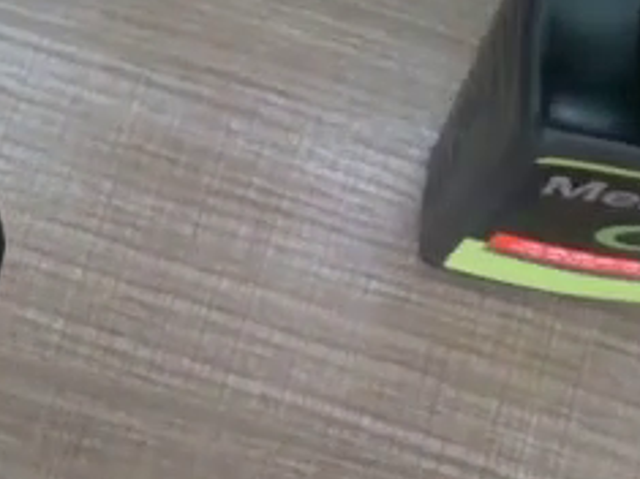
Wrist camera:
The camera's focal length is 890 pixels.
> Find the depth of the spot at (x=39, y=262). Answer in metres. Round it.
0.22 metres
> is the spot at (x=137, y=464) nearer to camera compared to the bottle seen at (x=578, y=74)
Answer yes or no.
No
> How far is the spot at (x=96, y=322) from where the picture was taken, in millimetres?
217 millimetres
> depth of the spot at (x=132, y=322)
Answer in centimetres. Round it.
22 centimetres
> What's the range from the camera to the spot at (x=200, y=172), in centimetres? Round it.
23 centimetres
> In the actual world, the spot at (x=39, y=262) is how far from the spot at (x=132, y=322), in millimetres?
28 millimetres
